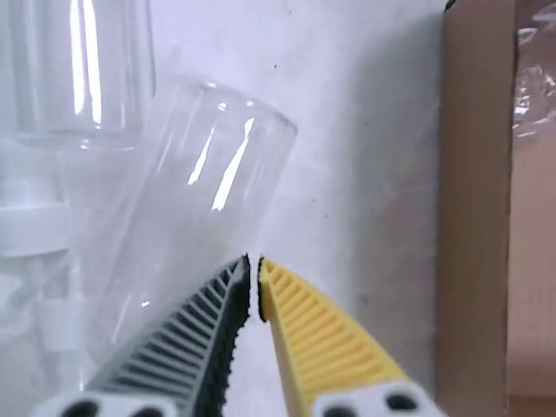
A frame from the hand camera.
Operator: Estimate depth: point (x=243, y=380).
1) 8.5 centimetres
2) 4.6 centimetres
3) 2.4 centimetres
4) 16.0 centimetres
Robot: 4
Operator: From where this photo was taken, how far away is point (x=193, y=55)?
1) 7.6 centimetres
2) 15.5 centimetres
Robot: 2
Operator: What is the depth value of point (x=49, y=65)?
1) 15.0 centimetres
2) 31.9 centimetres
Robot: 1
Operator: Where along the depth axis is point (x=7, y=68), counting from the camera?
1) 10.1 centimetres
2) 15.0 centimetres
Robot: 2
Operator: how far point (x=193, y=55) from point (x=243, y=380)
1) 13.2 centimetres
2) 7.6 centimetres
3) 22.9 centimetres
4) 4.3 centimetres
Robot: 1
Operator: If I'm looking through this camera, how far away is point (x=383, y=143)?
1) 15.6 centimetres
2) 29.6 centimetres
3) 8.2 centimetres
4) 56.1 centimetres
Robot: 1
Operator: Work out how far point (x=71, y=305) is from the camera's viewpoint.
1) 29.9 centimetres
2) 57.4 centimetres
3) 15.6 centimetres
4) 8.1 centimetres
Robot: 3
